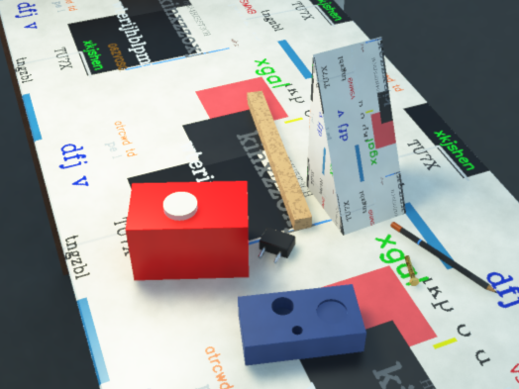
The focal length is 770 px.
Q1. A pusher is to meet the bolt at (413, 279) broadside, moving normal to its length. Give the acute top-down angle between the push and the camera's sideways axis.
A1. 4°

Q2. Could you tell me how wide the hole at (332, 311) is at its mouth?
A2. 3.1 centimeters

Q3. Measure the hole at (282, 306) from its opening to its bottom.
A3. 1.8 centimeters

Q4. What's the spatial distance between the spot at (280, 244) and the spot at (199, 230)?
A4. 11.0 centimeters

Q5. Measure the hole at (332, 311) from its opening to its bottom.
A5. 0.4 centimeters

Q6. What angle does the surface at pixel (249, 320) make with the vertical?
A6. 90°

